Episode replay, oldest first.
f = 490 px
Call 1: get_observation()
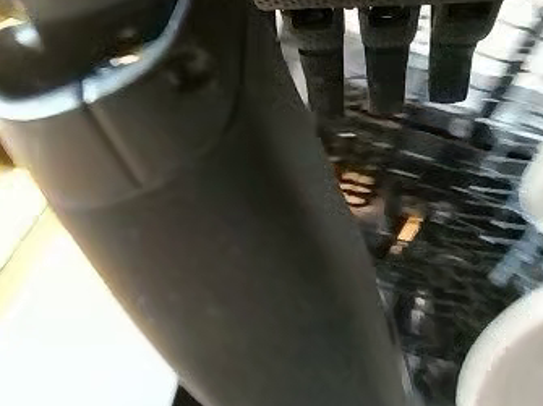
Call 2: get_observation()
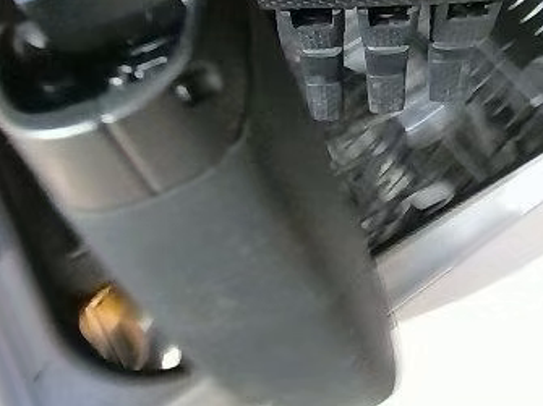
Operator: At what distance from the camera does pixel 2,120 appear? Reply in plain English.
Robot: Maybe 6.2 cm.
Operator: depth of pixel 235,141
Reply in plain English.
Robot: About 6.3 cm from the camera.
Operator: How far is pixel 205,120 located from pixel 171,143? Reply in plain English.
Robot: Estimated: 0.5 cm.
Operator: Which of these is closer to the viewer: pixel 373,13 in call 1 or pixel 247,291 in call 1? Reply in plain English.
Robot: Should be pixel 247,291 in call 1.
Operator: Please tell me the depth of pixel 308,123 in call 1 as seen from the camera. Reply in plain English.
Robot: Looks like 7.1 cm.
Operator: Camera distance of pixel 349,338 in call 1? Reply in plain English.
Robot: Looks like 7.9 cm.
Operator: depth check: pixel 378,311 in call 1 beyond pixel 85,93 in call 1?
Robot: yes
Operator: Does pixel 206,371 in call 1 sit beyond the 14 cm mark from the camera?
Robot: no
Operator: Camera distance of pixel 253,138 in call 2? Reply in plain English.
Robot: Depth: 6.5 cm.
